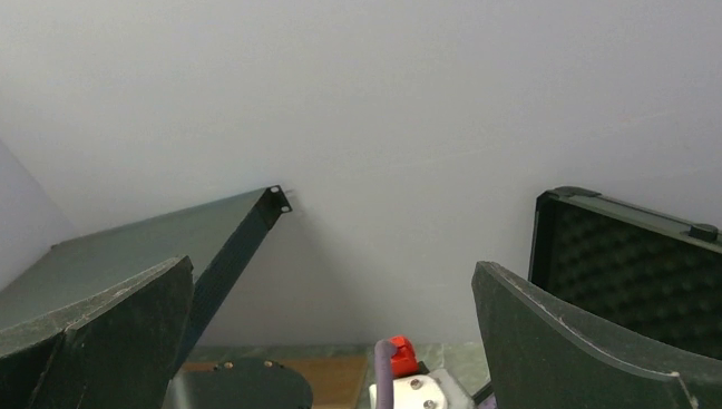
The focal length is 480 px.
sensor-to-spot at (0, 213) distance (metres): 0.75
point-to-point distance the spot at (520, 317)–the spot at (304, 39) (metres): 0.48
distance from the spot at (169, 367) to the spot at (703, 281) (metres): 0.43
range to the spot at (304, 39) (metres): 0.53
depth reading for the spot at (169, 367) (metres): 0.13
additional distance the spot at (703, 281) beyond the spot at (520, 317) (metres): 0.29
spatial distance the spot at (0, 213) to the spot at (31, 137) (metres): 0.13
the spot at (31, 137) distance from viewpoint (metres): 0.76
